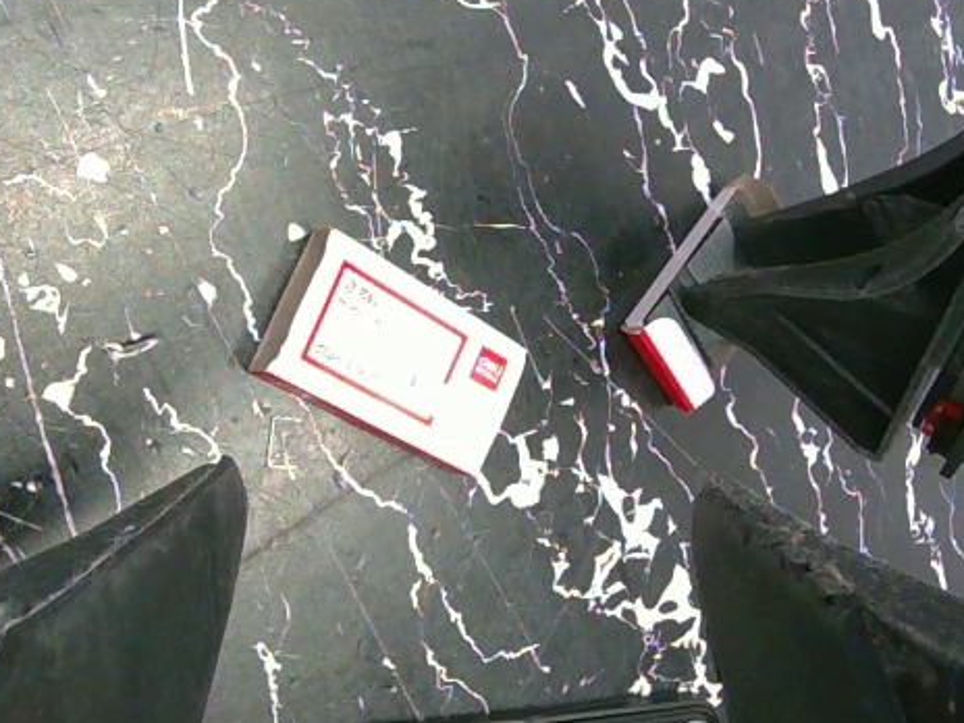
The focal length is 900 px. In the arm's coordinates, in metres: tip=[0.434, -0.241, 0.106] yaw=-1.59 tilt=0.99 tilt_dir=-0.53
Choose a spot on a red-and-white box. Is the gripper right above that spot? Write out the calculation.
Red-and-white box: at (377, 347)
Going straight down, the gripper lands at: (249, 433)
Gap right in the image ≈ 0.030 m
Gap up in the image ≈ 0.022 m
Image right, in the arm's axes = (cos(yaw), sin(yaw)) = (cos(-1.59), sin(-1.59)) = (-0.019, -1.000)
Image up, in the arm's axes = (-sin(yaw), cos(yaw)) = (1.000, -0.019)
Move = gap right × image right + gap up × image up = 0.030 × (-0.019, -1.000) + 0.022 × (1.000, -0.019) = (0.021, -0.030) m
New position = tip + move = (0.434, -0.241) + (0.021, -0.030) = (0.455, -0.271) m
Length of the move = √(0.021² + (-0.030)²) = 0.037 m
Lined up (within 0.02 m)? 0.037 ≥ 0.02, so no
